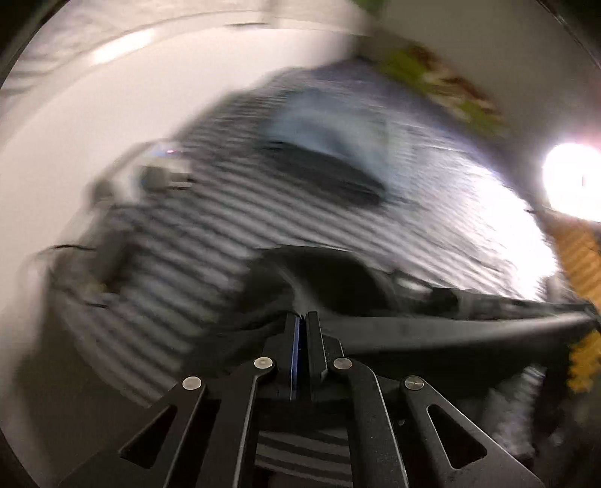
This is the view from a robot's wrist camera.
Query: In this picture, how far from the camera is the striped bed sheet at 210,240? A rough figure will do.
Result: In camera coordinates, the striped bed sheet at 210,240 has a depth of 0.26 metres.
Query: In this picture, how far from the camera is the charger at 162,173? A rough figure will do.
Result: In camera coordinates, the charger at 162,173 has a depth of 0.26 metres.
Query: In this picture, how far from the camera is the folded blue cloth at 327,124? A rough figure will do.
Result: In camera coordinates, the folded blue cloth at 327,124 has a depth of 0.37 metres.
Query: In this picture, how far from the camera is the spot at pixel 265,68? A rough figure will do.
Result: In camera coordinates, the spot at pixel 265,68 has a depth of 0.48 metres.
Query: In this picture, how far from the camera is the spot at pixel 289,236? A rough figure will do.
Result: In camera coordinates, the spot at pixel 289,236 has a depth of 0.29 metres.
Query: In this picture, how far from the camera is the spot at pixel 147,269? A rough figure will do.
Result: In camera coordinates, the spot at pixel 147,269 has a depth of 0.23 metres.
